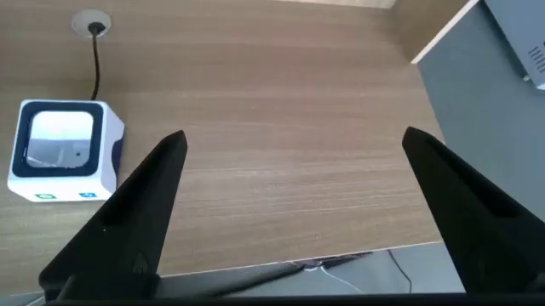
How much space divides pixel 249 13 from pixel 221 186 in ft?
1.16

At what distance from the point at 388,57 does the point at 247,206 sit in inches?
16.73

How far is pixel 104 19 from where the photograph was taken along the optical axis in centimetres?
46.6

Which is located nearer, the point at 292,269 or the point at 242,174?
the point at 242,174

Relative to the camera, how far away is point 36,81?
15.90 inches

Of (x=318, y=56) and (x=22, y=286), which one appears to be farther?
(x=318, y=56)

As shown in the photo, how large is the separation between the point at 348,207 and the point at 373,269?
36.00 inches

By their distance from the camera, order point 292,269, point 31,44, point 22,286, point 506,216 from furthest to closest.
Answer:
point 292,269
point 31,44
point 22,286
point 506,216

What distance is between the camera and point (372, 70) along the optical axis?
1.791 ft

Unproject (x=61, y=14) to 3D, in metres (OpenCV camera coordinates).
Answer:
(-0.350, -0.231, 0.457)

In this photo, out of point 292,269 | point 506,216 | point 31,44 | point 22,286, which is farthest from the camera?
point 292,269

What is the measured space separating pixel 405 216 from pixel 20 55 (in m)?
0.64

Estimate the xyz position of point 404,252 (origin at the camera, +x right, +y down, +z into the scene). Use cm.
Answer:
(58.3, 43.8, 121.7)

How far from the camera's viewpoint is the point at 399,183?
1.509 feet

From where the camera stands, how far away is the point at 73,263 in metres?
0.06

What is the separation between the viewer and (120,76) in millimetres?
432

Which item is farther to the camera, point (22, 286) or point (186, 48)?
point (186, 48)

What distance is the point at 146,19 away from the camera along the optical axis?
48.4cm

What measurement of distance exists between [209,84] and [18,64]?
28.0 centimetres

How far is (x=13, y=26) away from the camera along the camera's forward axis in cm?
43.1

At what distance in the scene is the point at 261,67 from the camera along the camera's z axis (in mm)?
496

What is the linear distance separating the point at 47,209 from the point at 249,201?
0.25 m

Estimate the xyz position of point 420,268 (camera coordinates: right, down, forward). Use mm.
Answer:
(648, 504, 1212)
